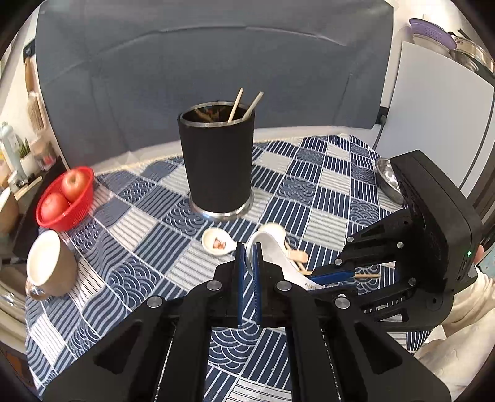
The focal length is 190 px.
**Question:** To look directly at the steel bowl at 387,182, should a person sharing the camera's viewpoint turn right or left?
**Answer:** right

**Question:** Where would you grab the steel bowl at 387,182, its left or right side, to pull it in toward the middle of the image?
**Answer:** left

